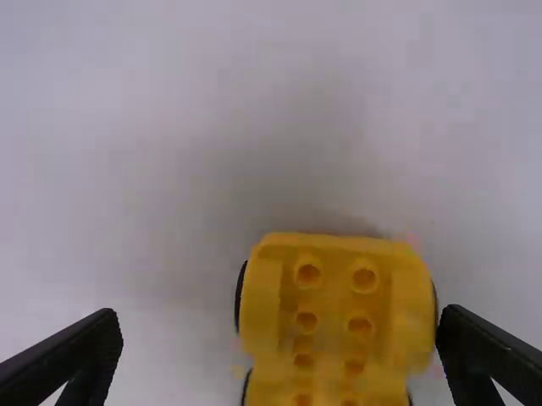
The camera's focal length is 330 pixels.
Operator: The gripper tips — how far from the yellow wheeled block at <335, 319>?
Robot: ~1.6 cm
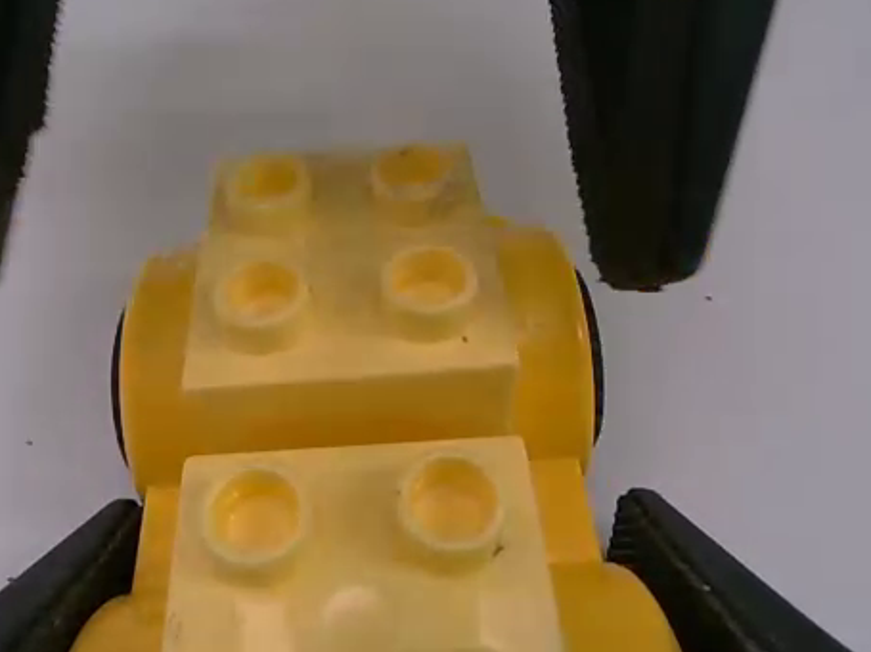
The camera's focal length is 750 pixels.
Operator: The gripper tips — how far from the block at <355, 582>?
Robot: ~3.4 cm
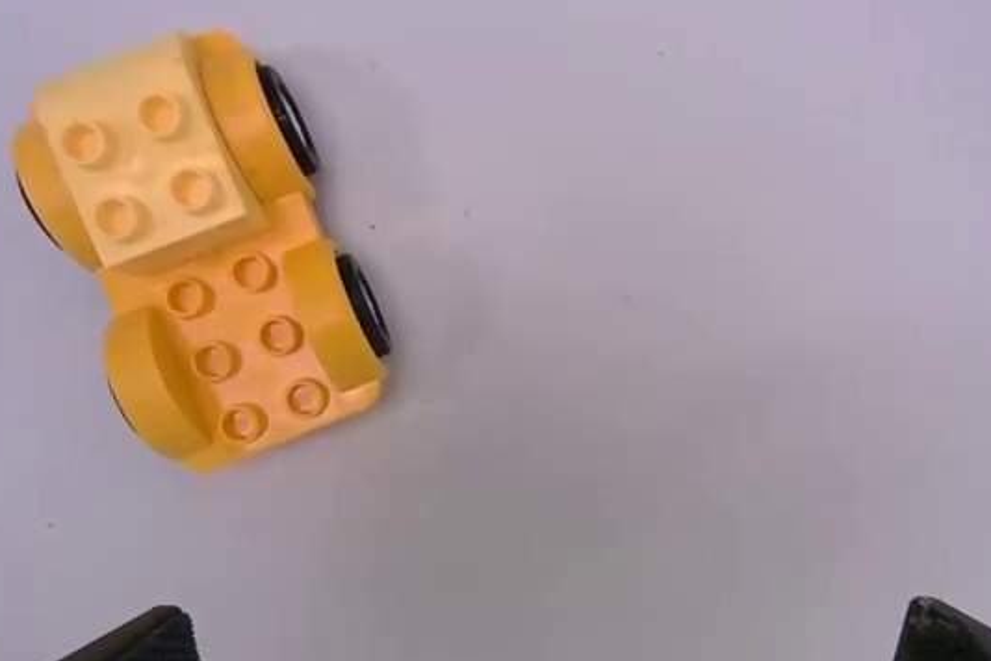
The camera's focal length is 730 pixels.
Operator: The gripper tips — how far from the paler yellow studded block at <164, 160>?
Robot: ~12.1 cm
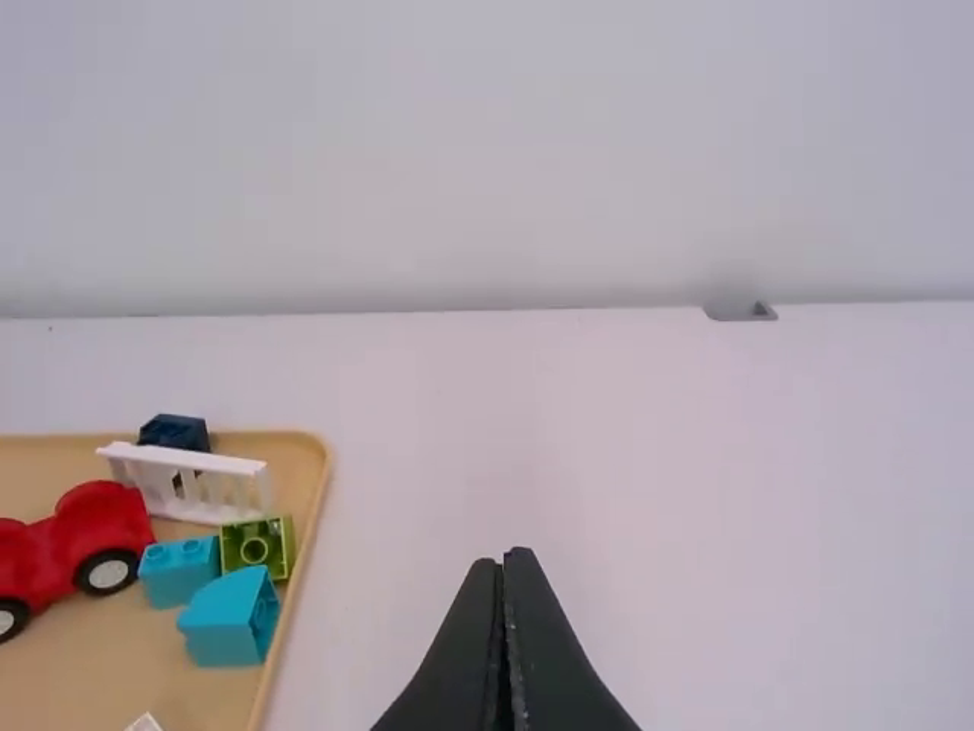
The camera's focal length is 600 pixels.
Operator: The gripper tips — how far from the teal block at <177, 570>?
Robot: ~25.1 cm
